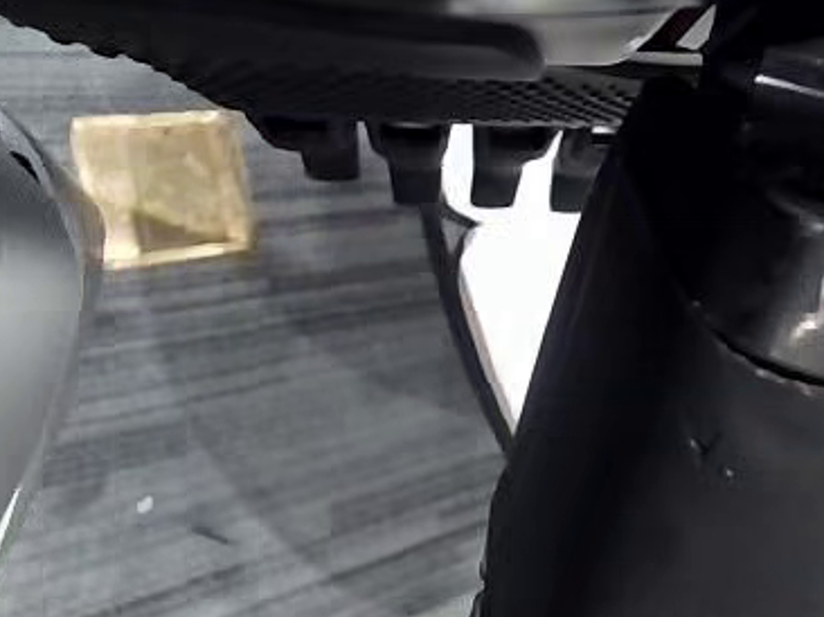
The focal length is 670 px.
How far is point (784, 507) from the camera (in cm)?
6.1
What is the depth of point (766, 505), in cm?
6.1
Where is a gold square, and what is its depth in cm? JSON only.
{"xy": [160, 185], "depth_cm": 58.2}
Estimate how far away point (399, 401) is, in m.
0.688
